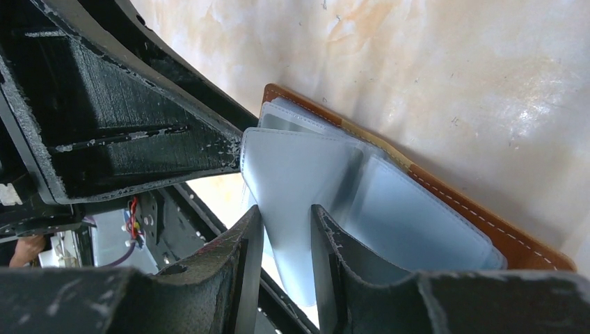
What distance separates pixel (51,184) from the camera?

About 113 mm.

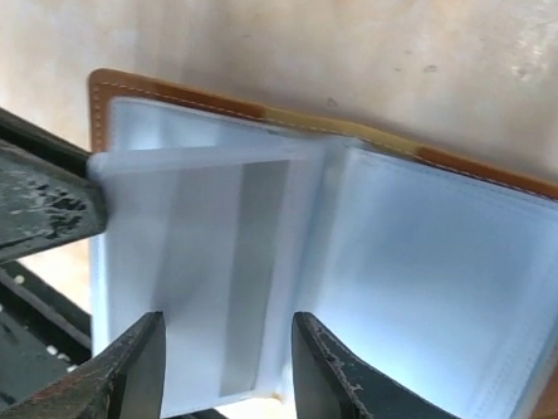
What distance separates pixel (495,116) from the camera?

About 137 mm.

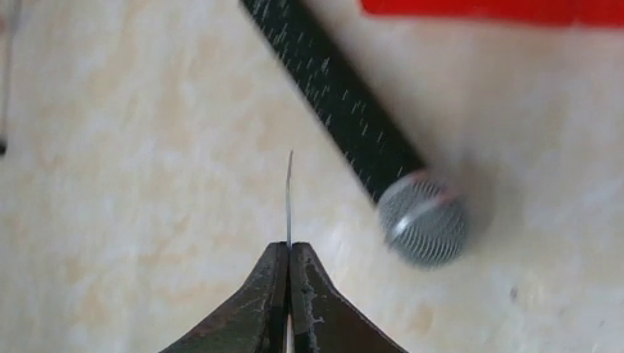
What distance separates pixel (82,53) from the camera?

About 540 mm.

